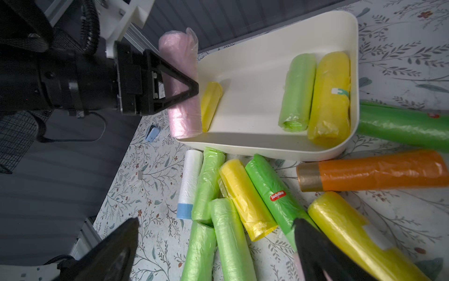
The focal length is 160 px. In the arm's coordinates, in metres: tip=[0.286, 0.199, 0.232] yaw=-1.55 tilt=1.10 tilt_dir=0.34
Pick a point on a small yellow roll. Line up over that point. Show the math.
Small yellow roll: pixel (214, 90)
Spot straight below the gripper: (285, 236)
Gap right in the image: about -0.113 m
Gap up in the image: about 0.319 m
Image right, in the arm's axes = (cos(yaw), sin(yaw)) = (cos(-1.55), sin(-1.55)) = (0.021, -1.000)
Image up, in the arm's axes = (-sin(yaw), cos(yaw)) = (1.000, 0.021)
Move = gap right * image right + gap up * image up = -0.113 * (0.021, -1.000) + 0.319 * (1.000, 0.021) = (0.317, 0.120) m
Target = tip + move = (0.286, 0.199) + (0.317, 0.120) = (0.603, 0.319) m
Length of the move = sqrt(0.317^2 + 0.120^2) = 0.339 m
Lined up before moving (within 0.02 m)? 0.339 >= 0.02, so no
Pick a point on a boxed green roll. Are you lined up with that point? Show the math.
Boxed green roll: pixel (286, 209)
Spot straight below the gripper: (285, 236)
Gap right in the image: about 0.010 m
Gap up in the image: about 0.032 m
Image right, in the arm's axes = (cos(yaw), sin(yaw)) = (cos(-1.55), sin(-1.55)) = (0.021, -1.000)
Image up, in the arm's axes = (-sin(yaw), cos(yaw)) = (1.000, 0.021)
Move = gap right * image right + gap up * image up = 0.010 * (0.021, -1.000) + 0.032 * (1.000, 0.021) = (0.032, -0.009) m
Target = tip + move = (0.286, 0.199) + (0.032, -0.009) = (0.318, 0.190) m
Length of the move = sqrt(0.032^2 + (-0.009)^2) = 0.033 m
Lined up (within 0.02 m)? 0.033 >= 0.02, so no
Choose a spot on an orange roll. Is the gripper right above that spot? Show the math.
Orange roll: pixel (389, 171)
Spot straight below the gripper: (285, 236)
Gap right in the image: about 0.137 m
Gap up in the image: about 0.063 m
Image right, in the arm's axes = (cos(yaw), sin(yaw)) = (cos(-1.55), sin(-1.55)) = (0.021, -1.000)
Image up, in the arm's axes = (-sin(yaw), cos(yaw)) = (1.000, 0.021)
Move = gap right * image right + gap up * image up = 0.137 * (0.021, -1.000) + 0.063 * (1.000, 0.021) = (0.066, -0.136) m
Target = tip + move = (0.286, 0.199) + (0.066, -0.136) = (0.352, 0.063) m
Length of the move = sqrt(0.066^2 + (-0.136)^2) = 0.151 m
Lined up (within 0.02 m)? 0.151 >= 0.02, so no
